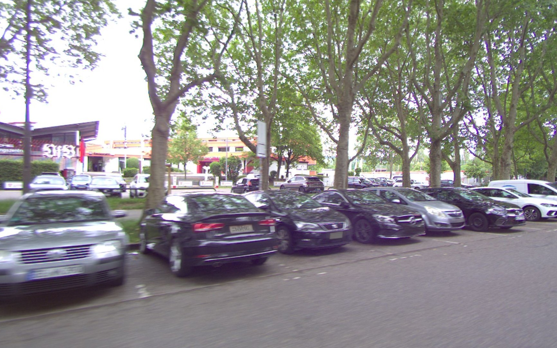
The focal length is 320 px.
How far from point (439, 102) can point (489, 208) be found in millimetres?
7975

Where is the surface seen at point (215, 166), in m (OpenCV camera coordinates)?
(-8.63, -1.00, 43.07)

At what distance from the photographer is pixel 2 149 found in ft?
105

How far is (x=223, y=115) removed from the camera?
24.6 m

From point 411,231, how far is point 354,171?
48653mm

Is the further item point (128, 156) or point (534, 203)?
point (128, 156)

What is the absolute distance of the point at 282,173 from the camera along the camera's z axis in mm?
52026

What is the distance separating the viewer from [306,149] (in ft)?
142

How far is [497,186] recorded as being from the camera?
47.1ft

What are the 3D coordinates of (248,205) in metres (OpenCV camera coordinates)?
(-0.50, 0.50, 5.25)

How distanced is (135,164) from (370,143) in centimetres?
4008

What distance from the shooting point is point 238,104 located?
87.8ft

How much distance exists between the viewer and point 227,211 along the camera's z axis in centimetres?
509

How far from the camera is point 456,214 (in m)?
9.32

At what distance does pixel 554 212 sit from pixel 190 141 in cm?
3182

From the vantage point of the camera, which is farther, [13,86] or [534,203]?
[13,86]

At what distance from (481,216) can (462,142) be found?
2829cm

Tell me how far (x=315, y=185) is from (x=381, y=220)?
1771 cm

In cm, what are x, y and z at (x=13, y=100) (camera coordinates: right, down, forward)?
(-1566, -417, 1873)

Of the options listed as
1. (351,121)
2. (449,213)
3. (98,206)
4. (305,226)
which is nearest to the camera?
(305,226)

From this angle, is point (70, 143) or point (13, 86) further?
point (70, 143)

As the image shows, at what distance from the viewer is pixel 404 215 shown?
815 centimetres

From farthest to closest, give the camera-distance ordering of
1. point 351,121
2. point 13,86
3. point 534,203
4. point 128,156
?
point 128,156 > point 351,121 > point 13,86 > point 534,203
